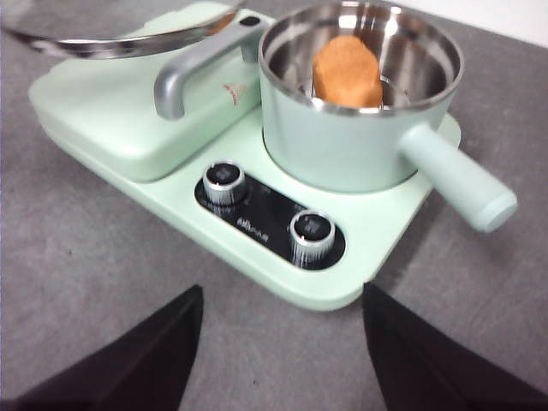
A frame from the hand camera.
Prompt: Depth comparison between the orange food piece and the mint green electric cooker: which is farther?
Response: mint green electric cooker

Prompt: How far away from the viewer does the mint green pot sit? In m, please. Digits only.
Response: 0.285

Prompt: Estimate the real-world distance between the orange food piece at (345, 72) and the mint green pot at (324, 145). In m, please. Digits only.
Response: 0.060

